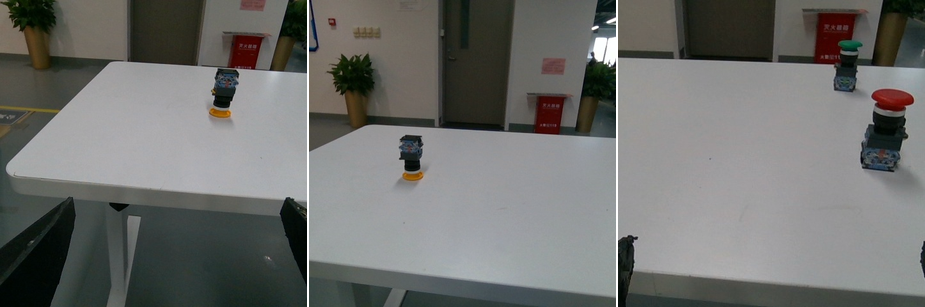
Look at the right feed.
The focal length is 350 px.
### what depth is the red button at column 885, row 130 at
32.6 centimetres

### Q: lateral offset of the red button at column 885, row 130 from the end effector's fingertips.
right: 12.4 centimetres

